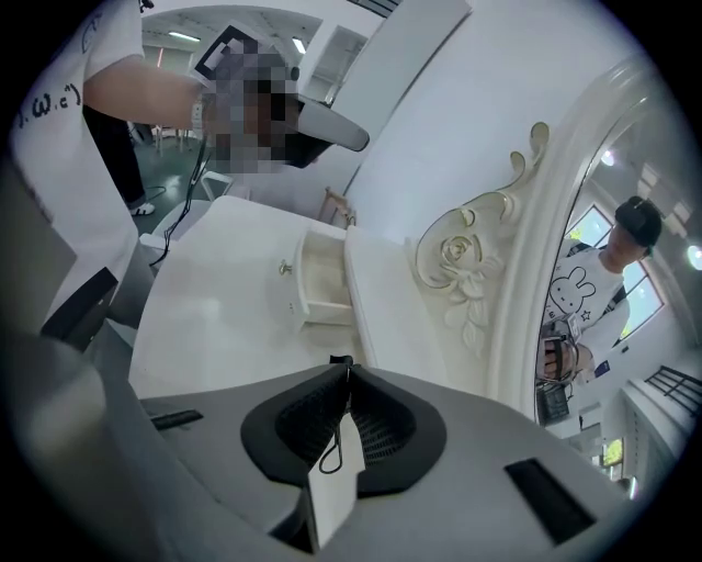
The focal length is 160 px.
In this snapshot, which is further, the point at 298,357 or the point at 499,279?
the point at 298,357

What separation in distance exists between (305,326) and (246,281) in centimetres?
11.9

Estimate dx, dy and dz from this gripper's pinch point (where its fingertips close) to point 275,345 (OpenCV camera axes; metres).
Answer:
(-0.097, 0.036, 0.101)

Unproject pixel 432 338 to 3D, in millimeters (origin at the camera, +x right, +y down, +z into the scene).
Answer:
(123, 88, 228)

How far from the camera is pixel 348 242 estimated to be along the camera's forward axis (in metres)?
0.270

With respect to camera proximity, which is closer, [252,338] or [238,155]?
[238,155]

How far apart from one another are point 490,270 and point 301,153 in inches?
11.01

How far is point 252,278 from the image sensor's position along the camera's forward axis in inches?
9.71

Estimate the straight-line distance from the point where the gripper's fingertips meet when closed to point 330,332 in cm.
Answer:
15.6

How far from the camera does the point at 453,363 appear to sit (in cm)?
19.5

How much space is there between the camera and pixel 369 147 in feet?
2.281

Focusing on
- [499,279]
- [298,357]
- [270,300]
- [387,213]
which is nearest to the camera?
[499,279]

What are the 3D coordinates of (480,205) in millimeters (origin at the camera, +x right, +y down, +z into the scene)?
(187, -108, 191)

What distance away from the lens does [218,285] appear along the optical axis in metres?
0.211

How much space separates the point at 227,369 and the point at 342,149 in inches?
37.01

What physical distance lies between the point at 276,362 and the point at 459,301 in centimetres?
26.1

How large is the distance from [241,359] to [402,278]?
269 millimetres

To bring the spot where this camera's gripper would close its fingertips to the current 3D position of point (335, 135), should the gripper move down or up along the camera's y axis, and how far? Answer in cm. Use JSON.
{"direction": "up", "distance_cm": 19.5}

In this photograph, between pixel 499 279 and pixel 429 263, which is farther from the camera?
pixel 429 263

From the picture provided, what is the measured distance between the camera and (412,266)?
0.985ft

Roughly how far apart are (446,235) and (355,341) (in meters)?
0.230

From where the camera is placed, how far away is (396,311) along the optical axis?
0.225 m

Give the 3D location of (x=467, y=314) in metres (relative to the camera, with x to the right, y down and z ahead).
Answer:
(0.156, 0.046, 0.192)

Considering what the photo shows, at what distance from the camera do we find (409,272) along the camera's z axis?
0.300 m

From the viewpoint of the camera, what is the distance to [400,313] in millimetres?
227

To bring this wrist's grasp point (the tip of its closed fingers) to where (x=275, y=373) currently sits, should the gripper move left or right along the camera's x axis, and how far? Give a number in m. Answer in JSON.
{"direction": "left", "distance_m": 0.090}

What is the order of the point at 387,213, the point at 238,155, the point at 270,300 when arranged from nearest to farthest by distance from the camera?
the point at 238,155, the point at 270,300, the point at 387,213
